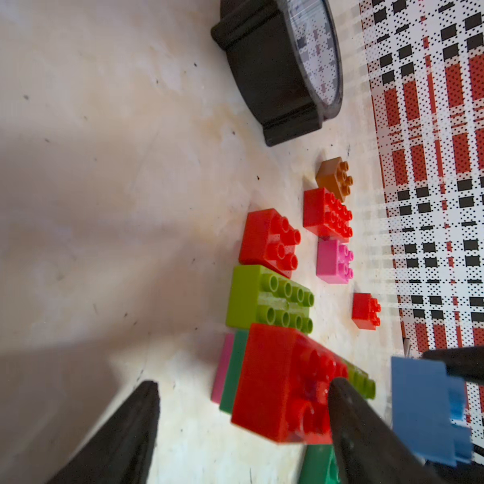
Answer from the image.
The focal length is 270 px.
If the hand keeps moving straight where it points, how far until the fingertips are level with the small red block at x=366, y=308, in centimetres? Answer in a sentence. Measured along the approach axis, the fingertips are short of the small red block at x=366, y=308 by 18.5 centimetres.
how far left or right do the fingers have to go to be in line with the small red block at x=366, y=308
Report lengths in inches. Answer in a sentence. Centering the tool tip on the small red block at x=366, y=308 calls for a sideways translation of 5.6 inches to the right.
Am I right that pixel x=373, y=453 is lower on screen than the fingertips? Yes.
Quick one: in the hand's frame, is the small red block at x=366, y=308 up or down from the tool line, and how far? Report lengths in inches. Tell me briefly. Move the gripper 4.7 inches down.
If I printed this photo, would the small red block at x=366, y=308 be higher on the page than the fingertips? Yes.
